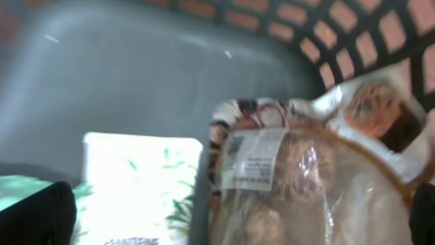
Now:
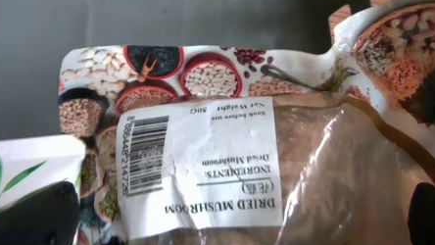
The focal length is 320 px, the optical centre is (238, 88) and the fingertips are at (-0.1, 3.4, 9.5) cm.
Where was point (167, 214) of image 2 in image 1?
[233, 180]
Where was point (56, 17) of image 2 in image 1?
[186, 83]
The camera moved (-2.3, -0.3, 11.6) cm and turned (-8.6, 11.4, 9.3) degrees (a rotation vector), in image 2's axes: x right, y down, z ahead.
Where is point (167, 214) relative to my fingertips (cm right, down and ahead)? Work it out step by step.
In image 1: (233, 180)
Lens distortion: small
Corrected for the turn = (233, 180) rotated by (8.6, -11.4, -9.3) degrees = (181, 136)
Disparity in y = 136 - 214 = -78 px
Pixels from centre = 136 - 88 = 48 px
Depth = (focal length * move down - pixels from centre * move ahead) / disparity = (320 * (-0.3) - 48 * 11.6) / (-78) = (-96 - 556.8) / (-78) = -652.8 / (-78) = 8.4 cm
Right of the camera = (x - centre x) * depth / focal length = (167 - 238) * 8.4 / 320 = -1.9 cm
Down from the camera = (y - centre y) * depth / focal length = (214 - 88) * 8.4 / 320 = 3.3 cm
From the fingertips = (right, down, depth) - fingertips = (-1.9, 3.3, 8.4) - (-0.1, 3.4, 9.5) = (-1.8, -0.1, -1.1) cm
Would closing now pinch that exact spot? yes
